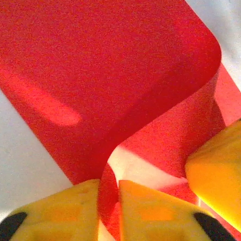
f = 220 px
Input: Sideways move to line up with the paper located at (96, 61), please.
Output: 0.006 m to the left.
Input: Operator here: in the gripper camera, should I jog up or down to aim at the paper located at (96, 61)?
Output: Up.
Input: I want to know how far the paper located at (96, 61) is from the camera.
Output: 0.097 m.
